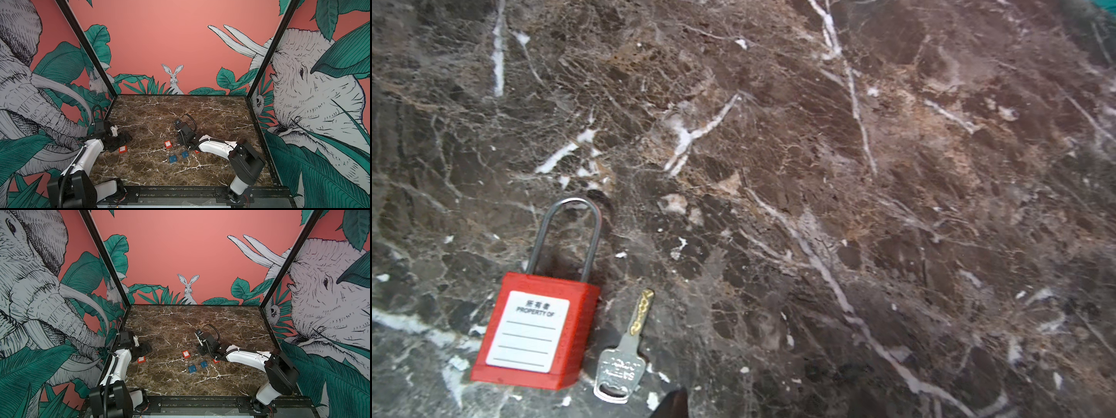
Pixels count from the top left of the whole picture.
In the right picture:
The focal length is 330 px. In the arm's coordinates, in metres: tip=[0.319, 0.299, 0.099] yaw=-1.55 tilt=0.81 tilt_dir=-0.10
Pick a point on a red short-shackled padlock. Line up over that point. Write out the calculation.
Red short-shackled padlock: at (536, 331)
Going straight down, the gripper lands at: (743, 375)
Error right in the picture ≈ -0.097 m
Error up in the picture ≈ 0.021 m
Picture right, in the arm's axes = (cos(yaw), sin(yaw)) = (cos(-1.55), sin(-1.55)) = (0.021, -1.000)
Picture up, in the arm's axes = (-sin(yaw), cos(yaw)) = (1.000, 0.021)
Move = error right · picture right + error up · picture up = -0.097 · (0.021, -1.000) + 0.021 · (1.000, 0.021) = (0.019, 0.097) m
Target = tip + move = (0.319, 0.299) + (0.019, 0.097) = (0.338, 0.396) m
Length of the move = √(0.019² + 0.097²) = 0.099 m
Lined up before the move (within 0.02 m)? 0.099 ≥ 0.02, so no
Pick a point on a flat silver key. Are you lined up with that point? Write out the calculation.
Flat silver key: at (622, 364)
Going straight down, the gripper lands at: (743, 375)
Error right in the picture ≈ -0.063 m
Error up in the picture ≈ 0.005 m
Picture right, in the arm's axes = (cos(yaw), sin(yaw)) = (cos(-1.55), sin(-1.55)) = (0.021, -1.000)
Picture up, in the arm's axes = (-sin(yaw), cos(yaw)) = (1.000, 0.021)
Move = error right · picture right + error up · picture up = -0.063 · (0.021, -1.000) + 0.005 · (1.000, 0.021) = (0.004, 0.063) m
Target = tip + move = (0.319, 0.299) + (0.004, 0.063) = (0.323, 0.362) m
Length of the move = √(0.004² + 0.063²) = 0.063 m
Lined up (within 0.02 m)? 0.063 ≥ 0.02, so no
